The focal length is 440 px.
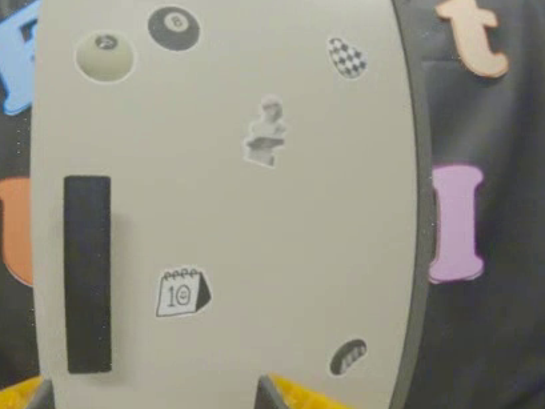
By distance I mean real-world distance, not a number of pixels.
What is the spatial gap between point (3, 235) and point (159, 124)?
84.8 centimetres

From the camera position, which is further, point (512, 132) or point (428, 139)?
point (512, 132)

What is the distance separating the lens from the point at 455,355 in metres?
1.00

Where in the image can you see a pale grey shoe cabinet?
[267, 264]

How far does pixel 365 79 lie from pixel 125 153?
0.24m

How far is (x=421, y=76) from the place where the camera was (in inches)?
17.03

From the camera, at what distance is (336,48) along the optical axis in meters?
0.37

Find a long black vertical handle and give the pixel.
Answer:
(87,273)

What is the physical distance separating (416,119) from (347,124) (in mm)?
102

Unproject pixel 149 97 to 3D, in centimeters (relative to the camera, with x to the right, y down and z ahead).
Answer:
(-7.8, -8.3, 27.6)

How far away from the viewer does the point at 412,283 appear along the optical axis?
0.43 metres

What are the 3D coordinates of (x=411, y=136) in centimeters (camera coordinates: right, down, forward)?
(14.3, -7.8, 42.5)

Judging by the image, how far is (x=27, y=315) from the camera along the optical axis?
0.90 m

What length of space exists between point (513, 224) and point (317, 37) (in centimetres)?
87.5

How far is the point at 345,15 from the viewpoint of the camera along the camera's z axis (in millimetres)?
380

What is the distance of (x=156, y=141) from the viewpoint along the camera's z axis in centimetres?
27.8

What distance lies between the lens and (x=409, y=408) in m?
1.01
